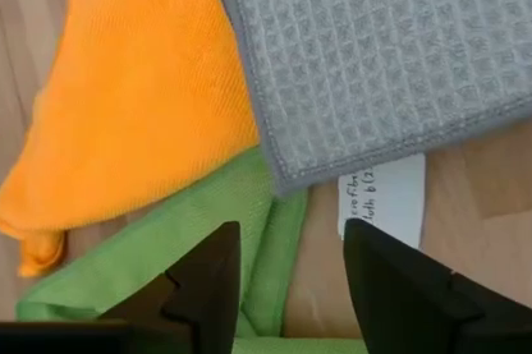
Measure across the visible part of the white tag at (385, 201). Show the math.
Physical size ~ 3.6 cm
Edges: (338, 201), (423, 201)
Size in pixels = 423 - 338 = 85 px
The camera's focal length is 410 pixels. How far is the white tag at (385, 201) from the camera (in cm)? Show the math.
Distance = focal length * physical size / size in pixels = 410 * 3.6 / 85 = 17.4 cm
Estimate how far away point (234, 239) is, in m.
0.092
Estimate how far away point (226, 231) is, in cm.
9.7
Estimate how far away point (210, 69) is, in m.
0.191
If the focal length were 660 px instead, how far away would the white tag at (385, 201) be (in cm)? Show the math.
Distance = focal length * physical size / size in pixels = 660 * 3.6 / 85 = 28.0 cm
